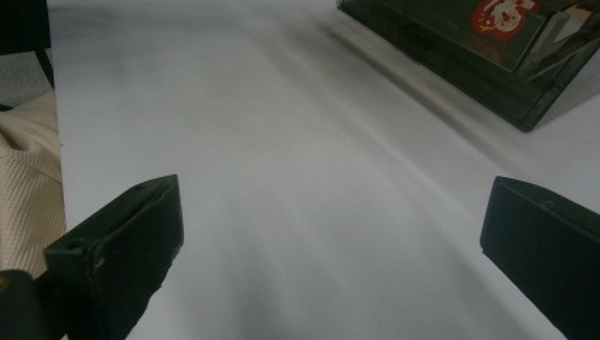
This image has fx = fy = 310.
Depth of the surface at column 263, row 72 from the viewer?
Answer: Close to 25.7 cm.
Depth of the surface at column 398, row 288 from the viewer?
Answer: Close to 14.9 cm.
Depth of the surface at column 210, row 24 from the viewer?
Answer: Close to 30.8 cm.
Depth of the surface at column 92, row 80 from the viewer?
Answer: Close to 25.0 cm.
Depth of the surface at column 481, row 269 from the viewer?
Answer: Close to 15.4 cm.
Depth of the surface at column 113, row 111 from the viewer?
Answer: Close to 22.6 cm.
